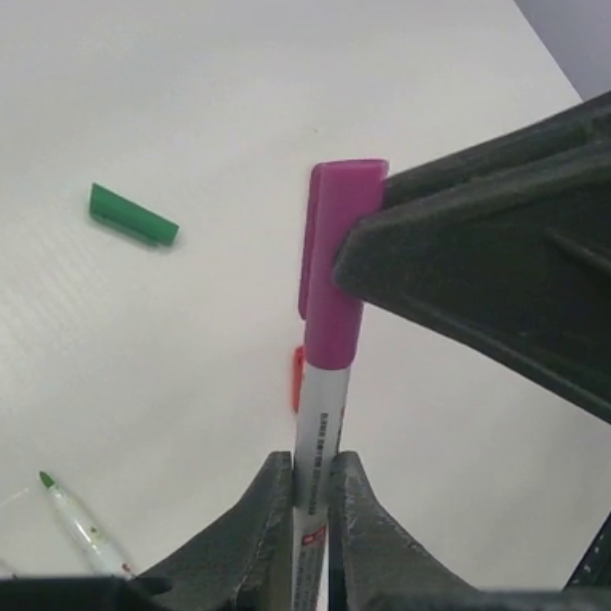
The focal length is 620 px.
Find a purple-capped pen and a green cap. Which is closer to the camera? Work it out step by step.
Purple-capped pen: pixel (346, 189), depth ≈ 10.5 cm
Green cap: pixel (112, 211), depth ≈ 27.7 cm
Depths: 10.5 < 27.7
Answer: purple-capped pen
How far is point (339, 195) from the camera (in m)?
0.105
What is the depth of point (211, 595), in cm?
6.8
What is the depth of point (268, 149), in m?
0.345
